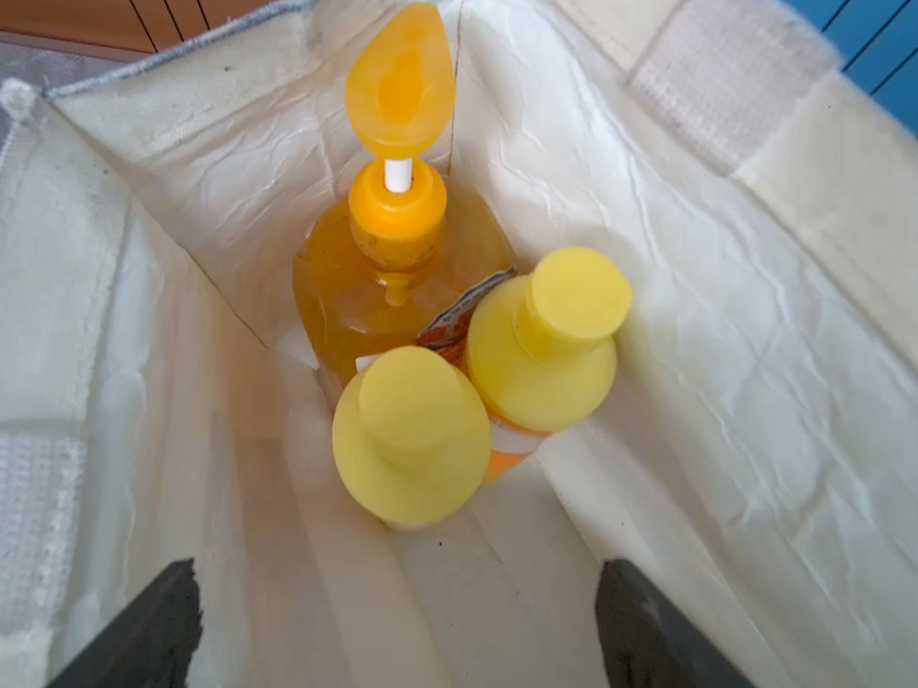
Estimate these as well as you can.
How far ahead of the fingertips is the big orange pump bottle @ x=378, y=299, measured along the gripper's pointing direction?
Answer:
11.5cm
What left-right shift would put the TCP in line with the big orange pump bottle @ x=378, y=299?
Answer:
left 0.9cm
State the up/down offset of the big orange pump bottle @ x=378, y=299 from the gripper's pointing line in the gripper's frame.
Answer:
up 0.1cm
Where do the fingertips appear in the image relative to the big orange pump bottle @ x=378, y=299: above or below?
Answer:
below
